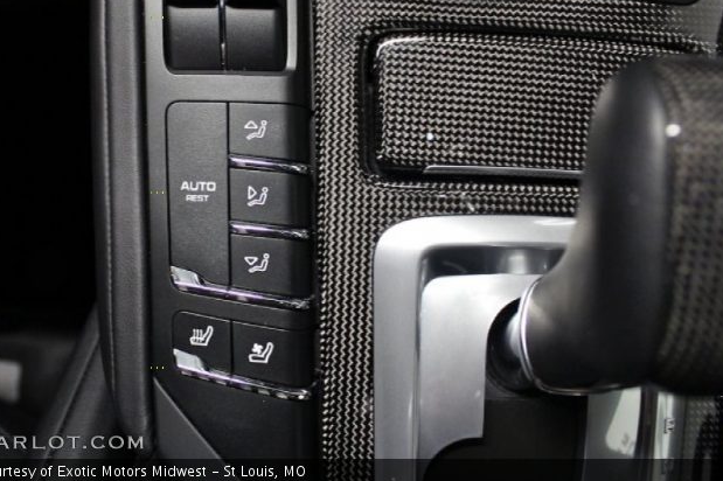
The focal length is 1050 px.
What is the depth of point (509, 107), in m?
0.37
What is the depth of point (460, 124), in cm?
36.6
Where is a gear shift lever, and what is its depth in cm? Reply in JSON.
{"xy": [668, 241], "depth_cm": 25.7}
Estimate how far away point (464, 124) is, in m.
0.37
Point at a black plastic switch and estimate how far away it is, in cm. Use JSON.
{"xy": [200, 188], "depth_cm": 36.9}
